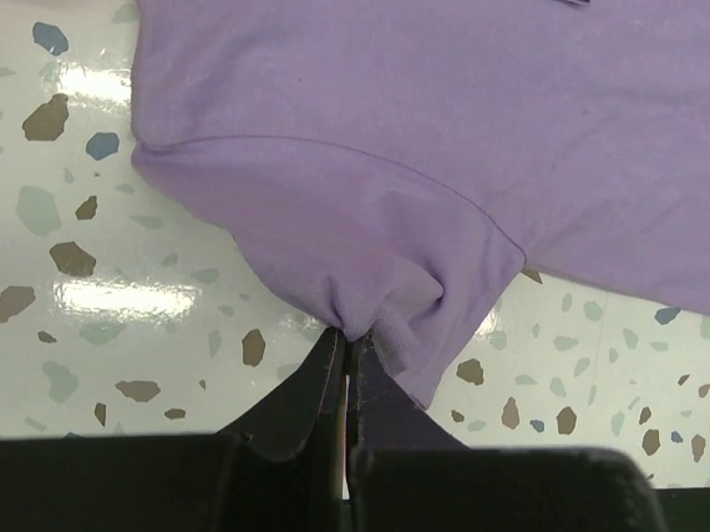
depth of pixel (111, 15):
9 inches
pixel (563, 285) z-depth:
11 inches
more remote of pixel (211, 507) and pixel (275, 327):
pixel (275, 327)
